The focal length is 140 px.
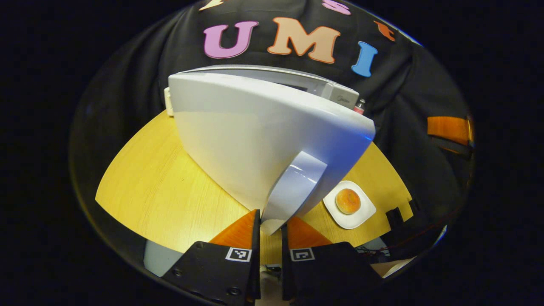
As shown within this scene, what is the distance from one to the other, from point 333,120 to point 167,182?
349 mm

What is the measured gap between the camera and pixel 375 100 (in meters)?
0.624

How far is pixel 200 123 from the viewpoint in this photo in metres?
0.159

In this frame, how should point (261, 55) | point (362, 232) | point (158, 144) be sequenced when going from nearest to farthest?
point (362, 232), point (158, 144), point (261, 55)

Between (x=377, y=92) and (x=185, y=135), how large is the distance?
998 mm

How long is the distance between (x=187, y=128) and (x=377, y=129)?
1087 millimetres

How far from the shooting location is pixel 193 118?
0.552 feet

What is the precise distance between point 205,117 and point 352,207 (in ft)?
1.061

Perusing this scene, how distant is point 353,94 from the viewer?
0.224 meters

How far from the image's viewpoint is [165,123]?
17.40 inches

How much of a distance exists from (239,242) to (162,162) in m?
0.356

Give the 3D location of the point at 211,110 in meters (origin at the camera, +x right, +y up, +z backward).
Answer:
(-0.065, 0.055, -0.129)

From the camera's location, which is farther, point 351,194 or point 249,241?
point 351,194

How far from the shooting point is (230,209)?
233 millimetres

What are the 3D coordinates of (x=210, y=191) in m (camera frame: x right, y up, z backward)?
(-0.130, -0.084, -0.257)

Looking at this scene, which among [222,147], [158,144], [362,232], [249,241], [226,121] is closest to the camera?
[249,241]

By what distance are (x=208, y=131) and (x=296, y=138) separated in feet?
0.398

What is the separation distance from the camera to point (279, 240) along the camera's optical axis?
19.6cm

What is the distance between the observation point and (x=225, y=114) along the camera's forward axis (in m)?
0.118

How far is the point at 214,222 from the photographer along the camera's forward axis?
206mm

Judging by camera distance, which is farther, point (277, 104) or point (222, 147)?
point (222, 147)

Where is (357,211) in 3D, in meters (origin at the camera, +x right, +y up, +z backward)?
(0.201, -0.150, -0.249)

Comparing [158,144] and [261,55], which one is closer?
[158,144]
